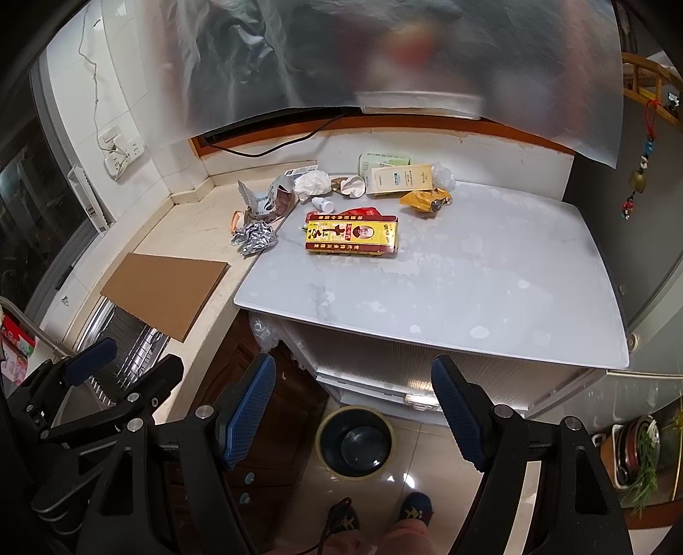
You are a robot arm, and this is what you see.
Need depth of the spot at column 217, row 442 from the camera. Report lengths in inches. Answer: The spot at column 217, row 442 appears at a camera distance of 2.6 inches.
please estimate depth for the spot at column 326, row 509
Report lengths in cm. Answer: The distance from the camera to the spot at column 326, row 509 is 73.9 centimeters.
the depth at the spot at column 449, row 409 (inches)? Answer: In camera coordinates, the spot at column 449, row 409 has a depth of 3.6 inches.
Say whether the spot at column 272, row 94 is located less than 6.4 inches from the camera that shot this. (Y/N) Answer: N
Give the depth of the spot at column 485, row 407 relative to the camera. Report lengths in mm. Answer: The spot at column 485, row 407 lies at roughly 77 millimeters from the camera.
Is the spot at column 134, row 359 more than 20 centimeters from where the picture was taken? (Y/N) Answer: Y
